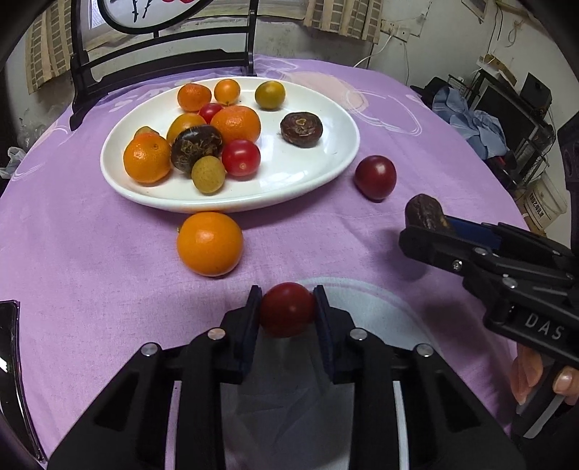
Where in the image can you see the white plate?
(326, 119)

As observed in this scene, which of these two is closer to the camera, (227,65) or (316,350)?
(316,350)

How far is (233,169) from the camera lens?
6.12 inches

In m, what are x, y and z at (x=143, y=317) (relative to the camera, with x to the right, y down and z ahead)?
(-0.086, 0.048, 0.109)

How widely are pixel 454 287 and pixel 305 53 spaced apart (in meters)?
1.10

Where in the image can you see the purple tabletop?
[91,253]

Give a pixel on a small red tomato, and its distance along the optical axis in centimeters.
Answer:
(288, 307), 10.1 centimeters

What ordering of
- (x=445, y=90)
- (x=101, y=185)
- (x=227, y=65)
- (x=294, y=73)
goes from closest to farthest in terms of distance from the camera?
(x=101, y=185), (x=227, y=65), (x=294, y=73), (x=445, y=90)

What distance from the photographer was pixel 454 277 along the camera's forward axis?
0.503ft

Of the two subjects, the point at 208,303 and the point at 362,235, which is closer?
the point at 208,303

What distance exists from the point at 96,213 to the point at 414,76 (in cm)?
149.2

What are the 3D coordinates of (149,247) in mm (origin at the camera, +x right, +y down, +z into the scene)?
(-94, 7, 133)

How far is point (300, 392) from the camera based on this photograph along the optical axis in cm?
10.1

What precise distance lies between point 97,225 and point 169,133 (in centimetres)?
9.9

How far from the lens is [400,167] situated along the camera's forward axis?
0.740ft

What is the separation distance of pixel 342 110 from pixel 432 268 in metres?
0.19

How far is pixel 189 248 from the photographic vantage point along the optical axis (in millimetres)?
110

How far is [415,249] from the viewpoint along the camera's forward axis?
10.8cm

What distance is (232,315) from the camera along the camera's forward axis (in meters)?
0.09

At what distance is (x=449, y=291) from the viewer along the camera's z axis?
14.6cm
